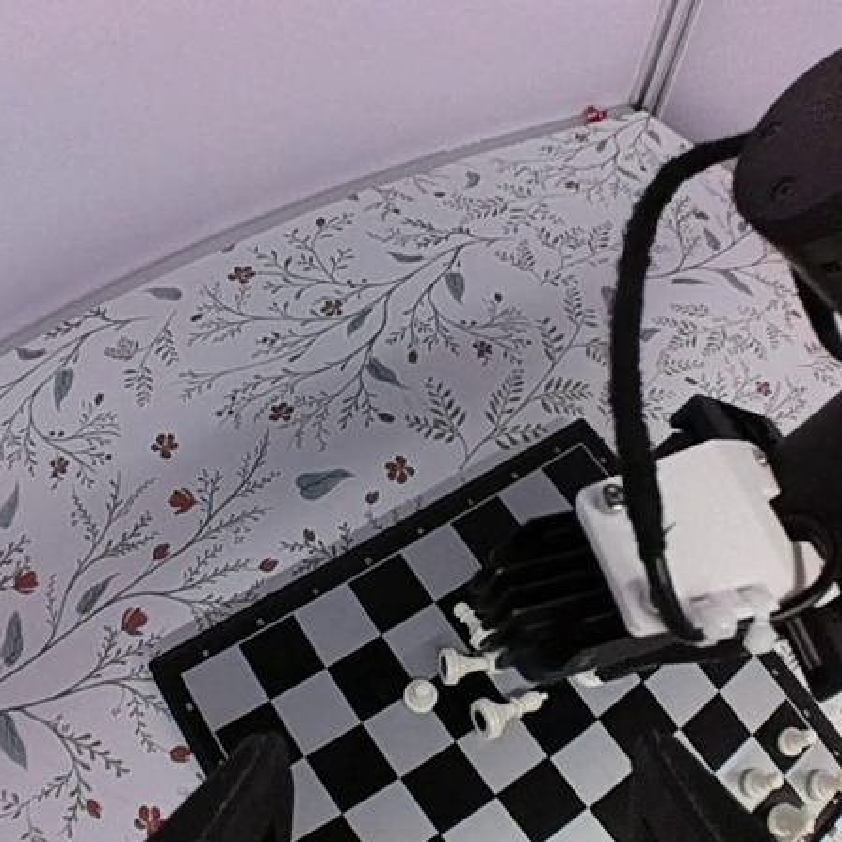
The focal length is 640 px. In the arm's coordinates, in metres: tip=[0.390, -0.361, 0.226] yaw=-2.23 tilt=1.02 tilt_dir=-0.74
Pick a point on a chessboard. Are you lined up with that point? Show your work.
Chessboard: at (417, 810)
Spot straight below the gripper: (400, 793)
Gap right in the image ≈ 0.008 m
Gap up in the image ≈ -0.008 m
Image right, in the arm's axes = (cos(yaw), sin(yaw)) = (cos(-2.23), sin(-2.23)) = (-0.612, -0.790)
Image up, in the arm's axes = (-sin(yaw), cos(yaw)) = (0.790, -0.612)
Move = gap right * image right + gap up * image up = 0.008 * (-0.612, -0.790) + (-0.008) * (0.790, -0.612) = (-0.011, -0.001) m
Goal = tip + move = (0.390, -0.361) + (-0.011, -0.001) = (0.379, -0.362) m
Length of the move = sqrt((-0.011)^2 + (-0.001)^2) = 0.011 m
Lined up (within 0.02 m)? 0.011 < 0.02, so yes
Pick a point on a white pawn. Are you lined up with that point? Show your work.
White pawn: at (488, 714)
Spot straight below the gripper: (400, 793)
Gap right in the image ≈ 0.037 m
Gap up in the image ≈ 0.037 m
Image right, in the arm's axes = (cos(yaw), sin(yaw)) = (cos(-2.23), sin(-2.23)) = (-0.612, -0.790)
Image up, in the arm's axes = (-sin(yaw), cos(yaw)) = (0.790, -0.612)
Move = gap right * image right + gap up * image up = 0.037 * (-0.612, -0.790) + 0.037 * (0.790, -0.612) = (0.007, -0.052) m
Goal = tip + move = (0.390, -0.361) + (0.007, -0.052) = (0.397, -0.413) m
Length of the move = sqrt(0.007^2 + (-0.052)^2) = 0.052 m
Lined up (within 0.02 m)? 0.052 >= 0.02, so no
